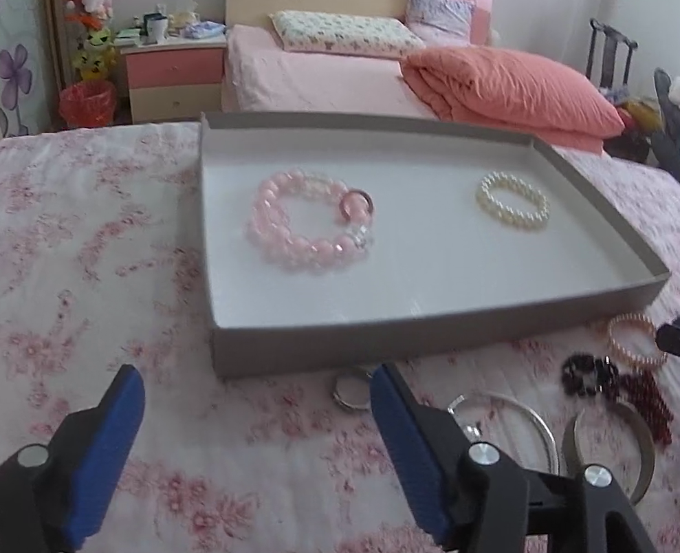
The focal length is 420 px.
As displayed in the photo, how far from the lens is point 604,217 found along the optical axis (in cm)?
31.7

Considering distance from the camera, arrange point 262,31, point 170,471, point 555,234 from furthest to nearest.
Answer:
point 262,31, point 555,234, point 170,471

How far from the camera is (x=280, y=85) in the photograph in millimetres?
1269

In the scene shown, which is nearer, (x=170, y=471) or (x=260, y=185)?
(x=170, y=471)

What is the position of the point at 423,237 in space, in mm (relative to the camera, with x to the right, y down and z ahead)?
(56, -25, 275)

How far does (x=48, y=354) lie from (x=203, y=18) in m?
2.142

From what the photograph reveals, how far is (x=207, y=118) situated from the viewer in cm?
29.2

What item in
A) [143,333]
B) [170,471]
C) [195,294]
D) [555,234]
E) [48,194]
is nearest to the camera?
[170,471]

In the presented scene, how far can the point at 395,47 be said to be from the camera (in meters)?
1.645

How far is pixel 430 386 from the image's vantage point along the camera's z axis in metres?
0.195

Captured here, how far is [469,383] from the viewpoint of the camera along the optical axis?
0.200 m

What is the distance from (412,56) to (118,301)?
153.4 cm

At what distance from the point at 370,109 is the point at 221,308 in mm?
1166

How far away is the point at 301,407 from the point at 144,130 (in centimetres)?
29.1

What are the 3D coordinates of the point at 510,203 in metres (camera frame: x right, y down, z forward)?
(0.145, -0.059, 0.332)

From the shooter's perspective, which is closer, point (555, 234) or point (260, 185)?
point (260, 185)

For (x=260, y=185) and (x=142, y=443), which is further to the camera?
(x=260, y=185)

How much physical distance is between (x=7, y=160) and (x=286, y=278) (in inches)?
10.84

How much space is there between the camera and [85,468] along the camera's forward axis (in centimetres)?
6.5

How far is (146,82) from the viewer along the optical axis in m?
1.590

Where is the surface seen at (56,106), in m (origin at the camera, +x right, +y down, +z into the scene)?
(-1.408, -0.886, 1.670)

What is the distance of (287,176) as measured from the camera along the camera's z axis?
282 mm

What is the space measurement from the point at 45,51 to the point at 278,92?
1292mm
